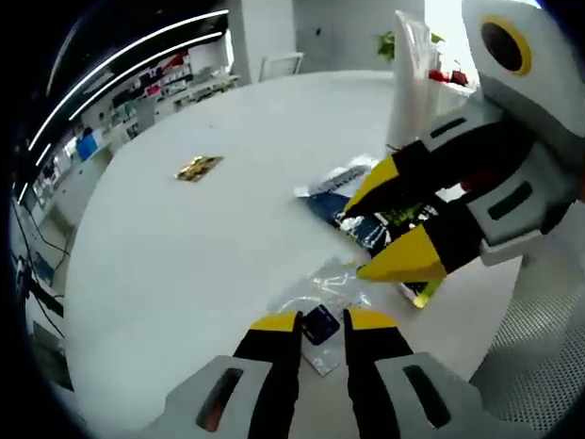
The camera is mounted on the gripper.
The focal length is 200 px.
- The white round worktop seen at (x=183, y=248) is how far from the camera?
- About 17.9 centimetres.
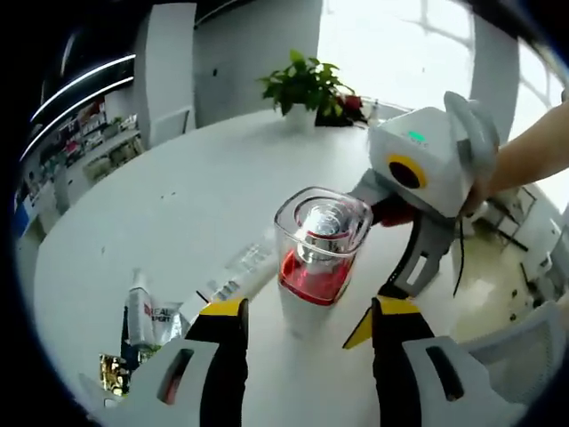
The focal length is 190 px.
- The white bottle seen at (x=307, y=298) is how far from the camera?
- About 9.7 centimetres.
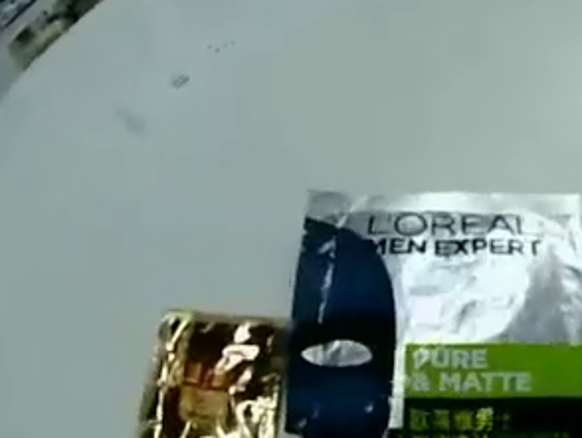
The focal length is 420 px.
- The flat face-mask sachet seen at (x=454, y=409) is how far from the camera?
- About 11.4 centimetres.
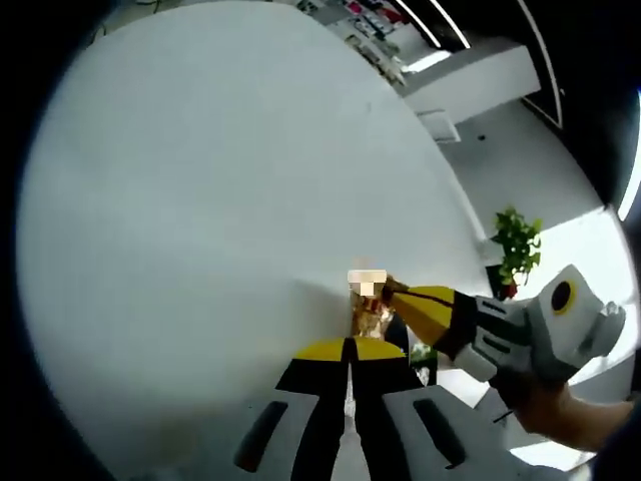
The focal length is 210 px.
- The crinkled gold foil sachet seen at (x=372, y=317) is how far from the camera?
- About 12.6 centimetres.
